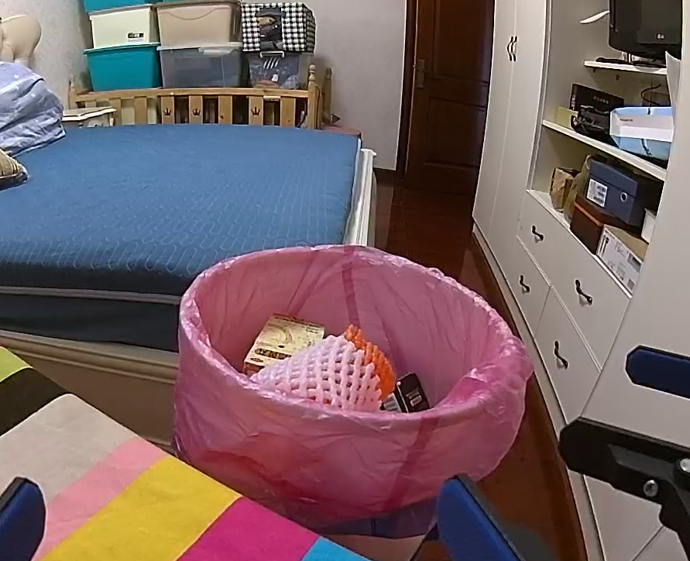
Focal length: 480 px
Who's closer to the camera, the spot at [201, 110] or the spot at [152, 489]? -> the spot at [152, 489]
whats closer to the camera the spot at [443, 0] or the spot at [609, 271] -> the spot at [609, 271]
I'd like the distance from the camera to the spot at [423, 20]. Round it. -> ~3.3 m
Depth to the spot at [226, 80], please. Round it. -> ~2.9 m
